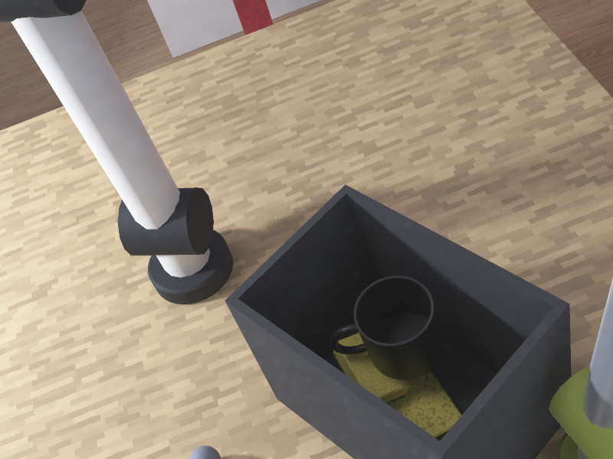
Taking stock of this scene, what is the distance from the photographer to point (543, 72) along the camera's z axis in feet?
4.543

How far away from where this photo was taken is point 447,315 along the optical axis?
41.27 inches

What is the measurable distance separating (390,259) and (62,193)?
0.669 m

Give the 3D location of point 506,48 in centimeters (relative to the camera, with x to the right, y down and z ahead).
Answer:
(32.9, -29.9, 144.2)

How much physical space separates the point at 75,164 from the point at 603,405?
1014 mm

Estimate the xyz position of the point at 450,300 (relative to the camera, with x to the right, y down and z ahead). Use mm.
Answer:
(166, 82, 1012)

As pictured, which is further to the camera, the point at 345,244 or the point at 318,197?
the point at 318,197

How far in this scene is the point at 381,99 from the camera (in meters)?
1.433

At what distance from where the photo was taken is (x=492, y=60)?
1.431 metres

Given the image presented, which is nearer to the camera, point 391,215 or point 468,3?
point 391,215

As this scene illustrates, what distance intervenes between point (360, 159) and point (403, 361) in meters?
0.466

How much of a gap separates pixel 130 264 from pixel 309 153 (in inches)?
12.95

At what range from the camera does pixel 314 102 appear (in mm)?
1469

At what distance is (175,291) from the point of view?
1.229m

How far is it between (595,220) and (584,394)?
0.393m

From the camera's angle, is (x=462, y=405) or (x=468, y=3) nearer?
(x=462, y=405)

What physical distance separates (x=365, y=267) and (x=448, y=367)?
0.532 feet

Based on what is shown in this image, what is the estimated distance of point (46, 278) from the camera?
1.354 meters

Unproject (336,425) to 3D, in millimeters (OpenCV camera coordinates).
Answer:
(33, 222, 988)

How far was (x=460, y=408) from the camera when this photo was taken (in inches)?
41.14

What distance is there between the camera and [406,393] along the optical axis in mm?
1046

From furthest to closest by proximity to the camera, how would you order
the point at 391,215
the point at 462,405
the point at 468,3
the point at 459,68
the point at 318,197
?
the point at 468,3
the point at 459,68
the point at 318,197
the point at 462,405
the point at 391,215

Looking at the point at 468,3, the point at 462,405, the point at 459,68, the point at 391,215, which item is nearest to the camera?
the point at 391,215
